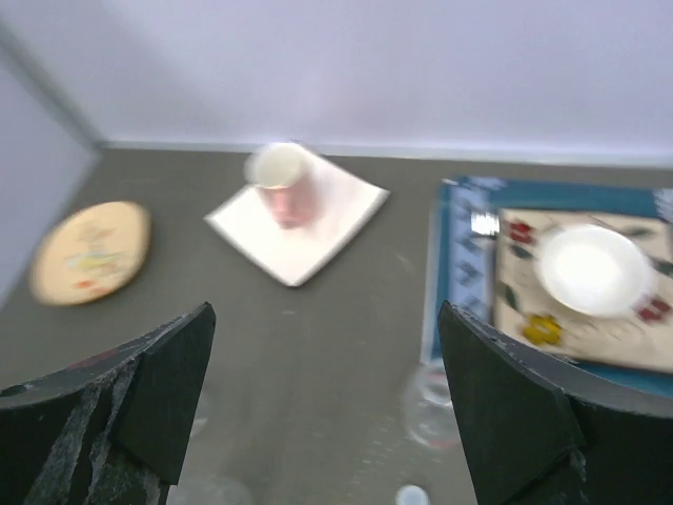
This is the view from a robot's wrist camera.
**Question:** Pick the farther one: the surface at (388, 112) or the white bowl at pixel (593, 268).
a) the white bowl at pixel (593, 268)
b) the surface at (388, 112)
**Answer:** b

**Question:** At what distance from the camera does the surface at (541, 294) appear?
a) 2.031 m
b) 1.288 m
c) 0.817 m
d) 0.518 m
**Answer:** d

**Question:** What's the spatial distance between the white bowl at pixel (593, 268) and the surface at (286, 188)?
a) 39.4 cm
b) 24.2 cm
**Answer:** a

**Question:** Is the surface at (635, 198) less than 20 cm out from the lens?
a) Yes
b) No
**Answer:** b

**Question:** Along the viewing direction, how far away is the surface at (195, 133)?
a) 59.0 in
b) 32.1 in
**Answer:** b

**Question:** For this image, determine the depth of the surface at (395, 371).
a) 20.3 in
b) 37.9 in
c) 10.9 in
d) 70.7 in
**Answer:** a

